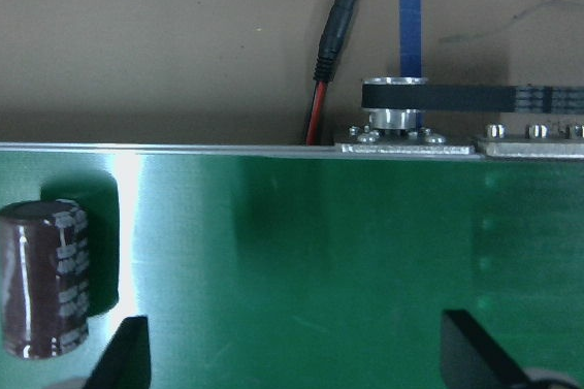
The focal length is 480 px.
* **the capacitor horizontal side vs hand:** left
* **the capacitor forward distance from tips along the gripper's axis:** 0.7 inches
